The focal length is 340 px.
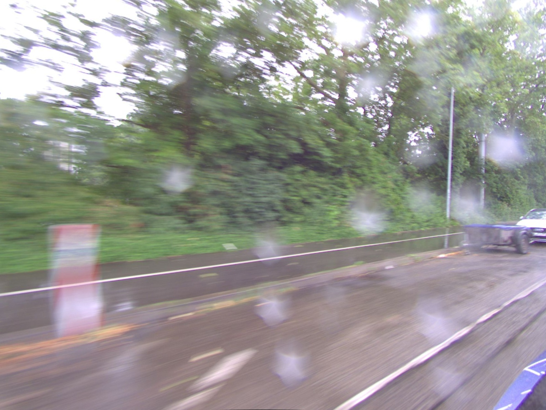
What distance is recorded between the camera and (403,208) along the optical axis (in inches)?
647

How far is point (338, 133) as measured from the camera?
12770 mm

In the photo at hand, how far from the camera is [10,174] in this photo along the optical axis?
627 cm

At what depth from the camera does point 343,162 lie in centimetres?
1329

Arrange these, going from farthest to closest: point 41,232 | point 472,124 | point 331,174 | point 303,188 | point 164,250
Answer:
point 472,124 → point 331,174 → point 303,188 → point 164,250 → point 41,232

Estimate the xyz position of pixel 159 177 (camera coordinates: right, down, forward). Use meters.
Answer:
(-2.91, -0.68, 8.61)

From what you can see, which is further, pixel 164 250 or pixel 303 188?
pixel 303 188

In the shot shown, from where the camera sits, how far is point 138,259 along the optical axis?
724 cm

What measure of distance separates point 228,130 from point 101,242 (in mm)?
4824

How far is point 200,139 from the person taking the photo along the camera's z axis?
32.5 ft

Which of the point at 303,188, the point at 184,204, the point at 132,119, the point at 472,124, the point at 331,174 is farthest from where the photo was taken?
the point at 472,124

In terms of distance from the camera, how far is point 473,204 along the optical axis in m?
24.6

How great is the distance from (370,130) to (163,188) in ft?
42.0

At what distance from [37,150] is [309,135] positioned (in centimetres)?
780

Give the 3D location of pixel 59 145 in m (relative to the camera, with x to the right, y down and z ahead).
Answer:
(-4.50, -1.21, 7.01)

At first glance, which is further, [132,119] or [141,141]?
[132,119]

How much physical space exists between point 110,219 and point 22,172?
2.03m

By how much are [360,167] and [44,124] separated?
11252 mm

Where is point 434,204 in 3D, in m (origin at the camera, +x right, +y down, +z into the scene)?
(9.01, -0.05, 19.14)

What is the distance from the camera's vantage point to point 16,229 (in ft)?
20.1

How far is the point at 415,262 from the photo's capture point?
8.90 meters

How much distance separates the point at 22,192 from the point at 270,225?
675cm

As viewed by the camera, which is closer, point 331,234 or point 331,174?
point 331,234
